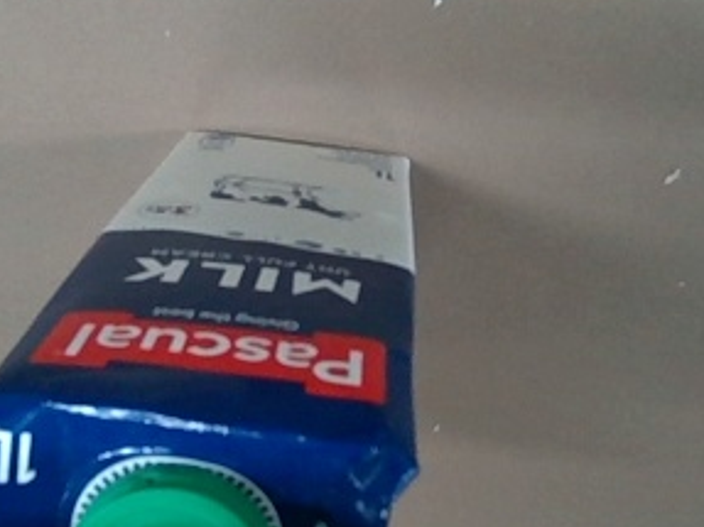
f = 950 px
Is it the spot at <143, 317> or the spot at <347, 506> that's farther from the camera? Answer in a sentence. Measured from the camera, the farther of the spot at <143, 317> and the spot at <347, 506> is the spot at <143, 317>.
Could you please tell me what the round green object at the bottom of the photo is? A screw cap.
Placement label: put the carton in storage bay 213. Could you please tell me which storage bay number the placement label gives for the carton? The label says the carton should go in storage bay 213.
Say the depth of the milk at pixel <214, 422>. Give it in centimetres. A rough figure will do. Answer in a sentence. The depth of the milk at pixel <214, 422> is 14 centimetres.
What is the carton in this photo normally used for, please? It is normally used for storing and pouring milk.
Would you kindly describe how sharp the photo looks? Somewhat soft and blurry.
